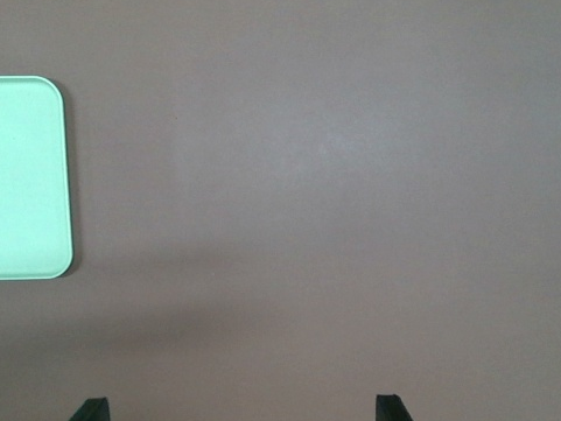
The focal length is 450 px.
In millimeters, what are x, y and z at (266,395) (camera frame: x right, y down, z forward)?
(-20, 266, 631)

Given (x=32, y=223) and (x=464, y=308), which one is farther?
(x=464, y=308)

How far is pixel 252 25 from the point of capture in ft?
1.990

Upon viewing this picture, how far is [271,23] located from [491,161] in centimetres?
35.4

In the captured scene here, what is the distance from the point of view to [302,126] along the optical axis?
2.023ft

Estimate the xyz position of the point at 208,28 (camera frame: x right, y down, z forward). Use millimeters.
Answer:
(-95, -238, 603)

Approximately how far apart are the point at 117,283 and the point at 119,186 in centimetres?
13.4

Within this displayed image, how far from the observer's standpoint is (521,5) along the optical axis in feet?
2.055

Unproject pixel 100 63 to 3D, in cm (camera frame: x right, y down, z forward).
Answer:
(-23.5, -19.2, 59.7)

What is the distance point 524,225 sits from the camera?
25.26 inches

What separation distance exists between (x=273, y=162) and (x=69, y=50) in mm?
303

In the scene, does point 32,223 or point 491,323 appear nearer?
point 32,223

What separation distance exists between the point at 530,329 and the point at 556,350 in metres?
0.054

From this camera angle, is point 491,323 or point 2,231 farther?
point 491,323

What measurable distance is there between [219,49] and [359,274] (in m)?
0.358

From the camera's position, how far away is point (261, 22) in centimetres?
60.7

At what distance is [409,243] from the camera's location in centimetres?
63.3

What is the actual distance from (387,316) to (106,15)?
554 mm

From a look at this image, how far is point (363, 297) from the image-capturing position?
633 millimetres

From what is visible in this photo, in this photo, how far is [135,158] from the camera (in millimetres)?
605

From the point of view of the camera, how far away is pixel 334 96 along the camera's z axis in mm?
617
